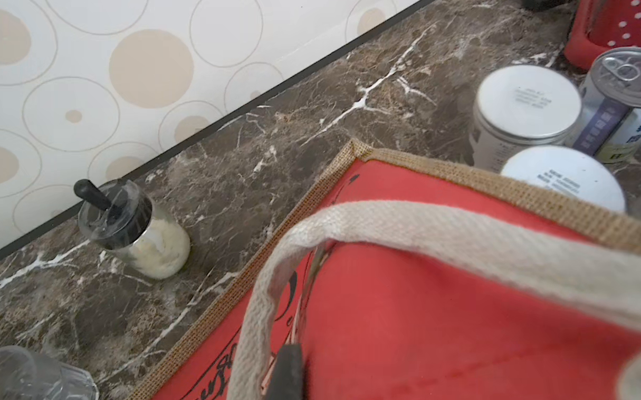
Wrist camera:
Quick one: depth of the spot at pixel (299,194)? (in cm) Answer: Approximately 43.4 centimeters.
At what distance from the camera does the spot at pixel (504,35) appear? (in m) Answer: Roughly 0.502 meters.
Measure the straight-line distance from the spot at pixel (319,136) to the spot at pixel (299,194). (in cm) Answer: Around 8.5 centimeters.
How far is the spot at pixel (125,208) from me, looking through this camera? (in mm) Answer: 326 millimeters or so.
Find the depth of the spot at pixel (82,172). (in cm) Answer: Roughly 48.2 centimeters.
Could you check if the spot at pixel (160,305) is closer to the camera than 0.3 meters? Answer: no
